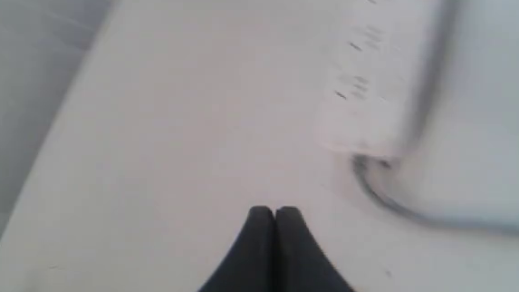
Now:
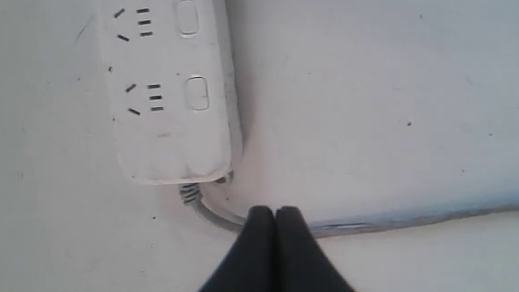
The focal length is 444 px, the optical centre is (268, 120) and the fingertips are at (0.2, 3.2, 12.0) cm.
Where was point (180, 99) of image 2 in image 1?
[376, 90]
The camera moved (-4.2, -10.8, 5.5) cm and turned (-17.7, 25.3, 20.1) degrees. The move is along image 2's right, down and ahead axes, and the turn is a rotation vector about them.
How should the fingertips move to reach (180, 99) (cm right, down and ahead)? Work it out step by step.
Match in image 1: (376, 90)
Lens distortion: small
With the camera's turn undone = (376, 90) rotated by (17.7, -25.3, -20.1) degrees = (135, -58)
Parallax in y = -58 - 99 = -157 px
Pixels from centre = -58 - 120 = -178 px
Depth = (focal length · move down - pixels from centre · move ahead) / parallax = (444 · (-10.8) - (-178) · 5.5) / (-157) = (-4795.2 - (-979)) / (-157) = -3816.2 / (-157) = 24.3 cm
Right of the camera = (x - centre x) · depth / focal length = (180 - 268) · 24.3 / 444 = -4.8 cm
Down from the camera = (y - centre y) · depth / focal length = (99 - 120) · 24.3 / 444 = -1.1 cm
From the fingertips = (right, down, depth) - fingertips = (-4.8, -1.1, 24.3) - (0.2, 3.2, 12.0) = (-5.0, -4.3, 12.3) cm
Would closing now pinch that exact spot? no
